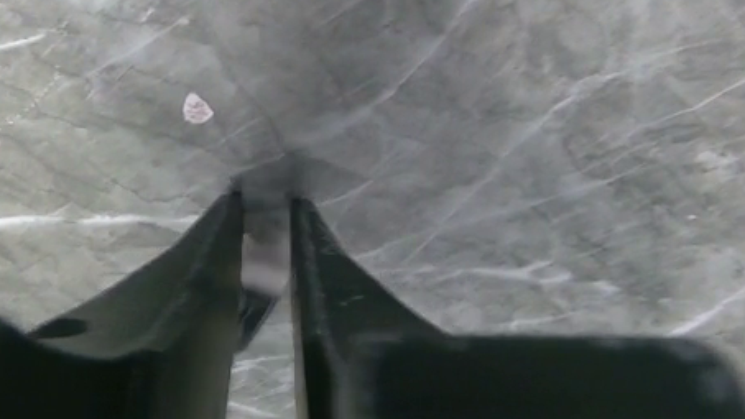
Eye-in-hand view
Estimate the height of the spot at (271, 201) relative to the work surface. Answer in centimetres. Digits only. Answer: 0.0
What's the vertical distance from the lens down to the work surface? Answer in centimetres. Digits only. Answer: 11.7
